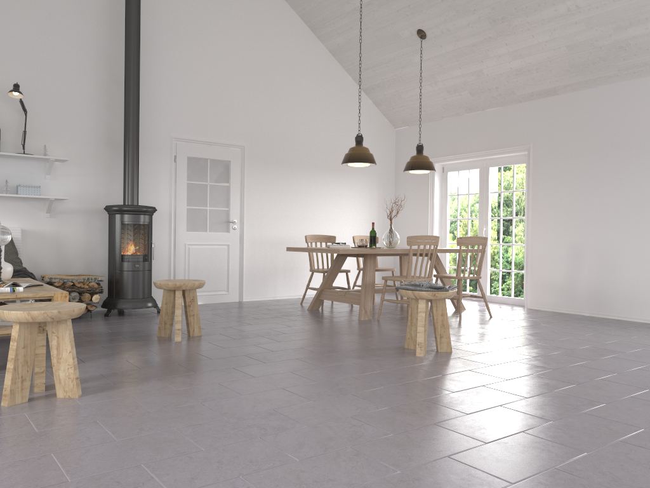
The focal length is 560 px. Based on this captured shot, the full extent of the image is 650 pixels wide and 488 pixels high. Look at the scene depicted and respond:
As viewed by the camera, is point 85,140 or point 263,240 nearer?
point 85,140

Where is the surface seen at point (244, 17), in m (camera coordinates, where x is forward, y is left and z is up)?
(7.45, 1.06, 3.00)

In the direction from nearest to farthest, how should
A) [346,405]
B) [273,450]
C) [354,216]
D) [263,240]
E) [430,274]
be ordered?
[273,450] → [346,405] → [430,274] → [263,240] → [354,216]

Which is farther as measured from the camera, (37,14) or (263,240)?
(263,240)

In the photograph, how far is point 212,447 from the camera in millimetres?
2291

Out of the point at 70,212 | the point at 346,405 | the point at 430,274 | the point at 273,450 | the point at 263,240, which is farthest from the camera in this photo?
the point at 263,240

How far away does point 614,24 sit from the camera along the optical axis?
5709 millimetres

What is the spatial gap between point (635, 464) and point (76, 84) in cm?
622

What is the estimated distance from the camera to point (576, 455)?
2.26m

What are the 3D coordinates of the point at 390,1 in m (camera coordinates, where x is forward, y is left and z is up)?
(6.91, -0.80, 2.97)

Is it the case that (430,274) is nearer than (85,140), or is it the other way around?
(430,274)

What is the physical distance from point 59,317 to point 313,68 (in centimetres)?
614

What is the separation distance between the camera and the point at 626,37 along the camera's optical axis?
5.77 m

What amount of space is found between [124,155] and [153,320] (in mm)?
1856

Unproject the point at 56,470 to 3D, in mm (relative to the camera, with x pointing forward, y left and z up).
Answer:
(2048, 978, -823)

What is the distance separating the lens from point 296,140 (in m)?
7.97

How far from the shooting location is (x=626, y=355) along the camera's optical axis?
168 inches

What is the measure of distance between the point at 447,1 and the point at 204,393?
5.37 m

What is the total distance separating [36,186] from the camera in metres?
5.83

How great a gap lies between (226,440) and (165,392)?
855mm

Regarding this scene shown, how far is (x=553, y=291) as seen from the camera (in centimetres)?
689

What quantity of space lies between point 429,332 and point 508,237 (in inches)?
120

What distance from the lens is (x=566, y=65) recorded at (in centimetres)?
643
